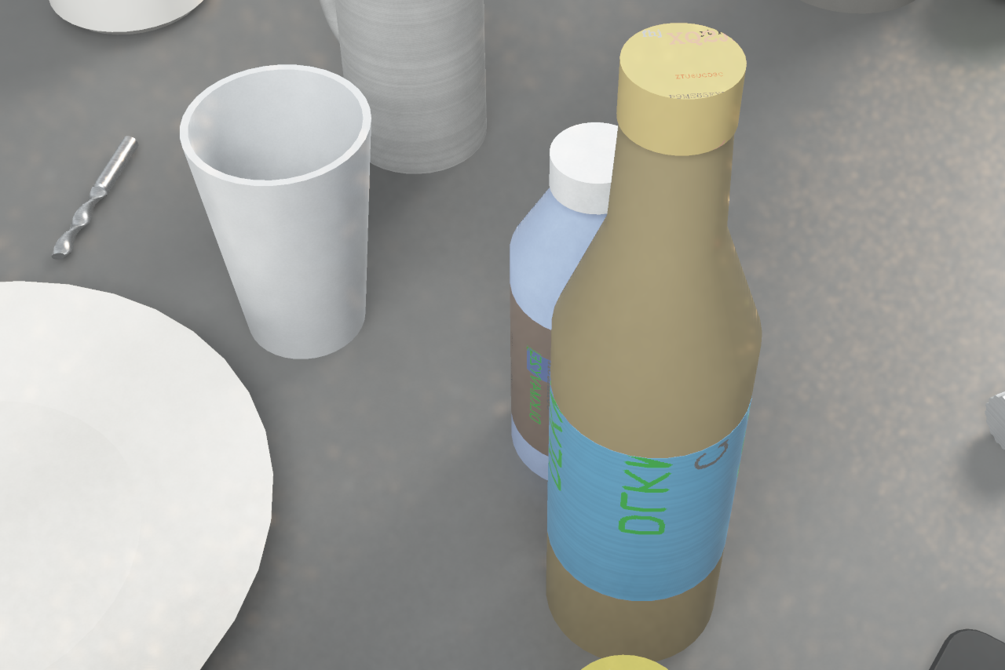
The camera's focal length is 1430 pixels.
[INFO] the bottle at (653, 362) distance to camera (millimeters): 383
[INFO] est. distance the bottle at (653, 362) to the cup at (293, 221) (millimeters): 186
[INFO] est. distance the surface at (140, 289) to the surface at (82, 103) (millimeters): 138
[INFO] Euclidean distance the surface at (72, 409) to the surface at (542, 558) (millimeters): 196
